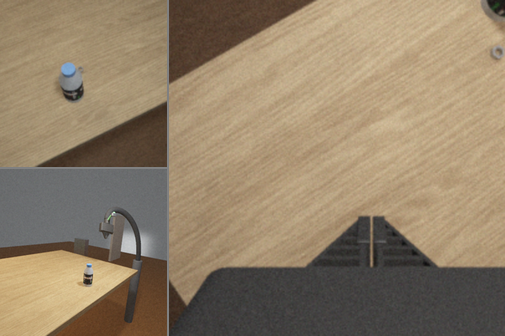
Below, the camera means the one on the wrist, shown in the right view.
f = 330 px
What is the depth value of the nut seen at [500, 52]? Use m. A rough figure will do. About 0.42 m
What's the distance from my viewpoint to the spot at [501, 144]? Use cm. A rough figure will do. About 43 cm
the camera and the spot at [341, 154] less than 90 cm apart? Yes
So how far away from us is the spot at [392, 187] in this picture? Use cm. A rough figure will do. About 42 cm
